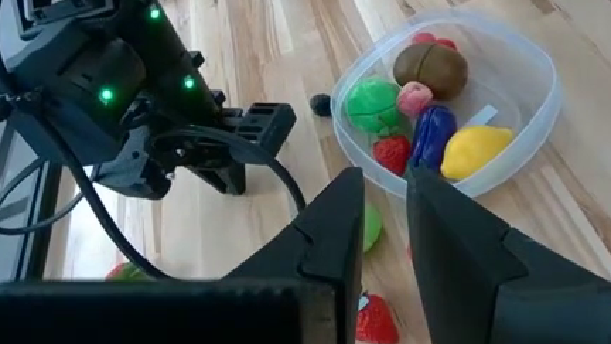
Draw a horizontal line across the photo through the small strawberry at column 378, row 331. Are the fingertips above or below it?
Above
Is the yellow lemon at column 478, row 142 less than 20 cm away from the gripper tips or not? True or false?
False
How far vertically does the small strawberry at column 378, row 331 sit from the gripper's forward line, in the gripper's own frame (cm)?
Down 19.4 cm
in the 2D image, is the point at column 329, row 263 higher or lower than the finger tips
Lower
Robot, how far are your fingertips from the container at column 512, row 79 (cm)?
33.9 cm
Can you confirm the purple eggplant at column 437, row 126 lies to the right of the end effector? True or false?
True
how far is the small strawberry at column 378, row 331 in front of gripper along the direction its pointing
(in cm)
14.7 cm
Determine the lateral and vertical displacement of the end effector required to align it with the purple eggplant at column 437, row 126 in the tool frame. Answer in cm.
Right 5.8 cm, down 8.0 cm
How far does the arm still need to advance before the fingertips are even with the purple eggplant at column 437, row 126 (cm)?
24.4 cm
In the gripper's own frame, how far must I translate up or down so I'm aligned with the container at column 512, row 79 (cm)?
Down 5.9 cm
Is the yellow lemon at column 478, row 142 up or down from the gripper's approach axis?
Down
